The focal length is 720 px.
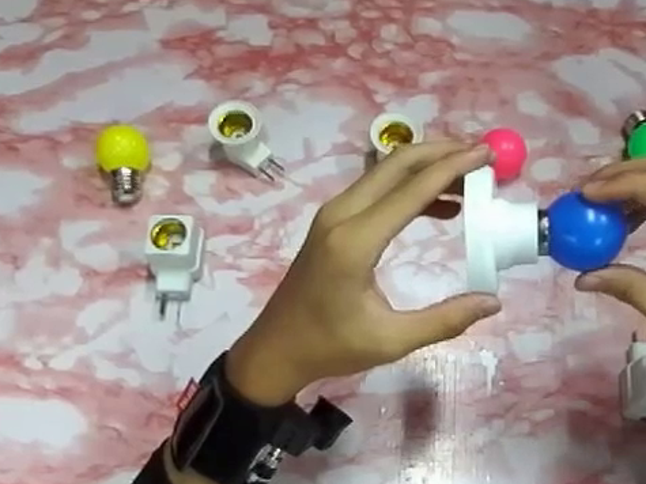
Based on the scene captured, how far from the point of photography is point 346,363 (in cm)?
36.9

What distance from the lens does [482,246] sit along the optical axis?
35.6cm

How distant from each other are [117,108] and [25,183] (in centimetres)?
10.7

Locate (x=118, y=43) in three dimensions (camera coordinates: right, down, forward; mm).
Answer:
(-200, -195, 738)

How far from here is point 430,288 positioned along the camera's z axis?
0.602m

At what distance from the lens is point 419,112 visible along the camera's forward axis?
0.683m

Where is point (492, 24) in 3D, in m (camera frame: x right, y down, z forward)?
(0.173, -0.219, 0.728)

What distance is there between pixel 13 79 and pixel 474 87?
1.452 ft

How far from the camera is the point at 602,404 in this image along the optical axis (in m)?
0.547

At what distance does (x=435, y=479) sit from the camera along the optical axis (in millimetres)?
528

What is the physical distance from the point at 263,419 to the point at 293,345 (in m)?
0.045

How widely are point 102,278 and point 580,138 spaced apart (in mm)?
449

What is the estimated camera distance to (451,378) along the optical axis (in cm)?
56.3

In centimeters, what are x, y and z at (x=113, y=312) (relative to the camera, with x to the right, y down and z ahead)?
(-17.3, 5.9, 60.6)

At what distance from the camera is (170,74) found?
0.719 m

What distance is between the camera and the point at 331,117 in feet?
2.248
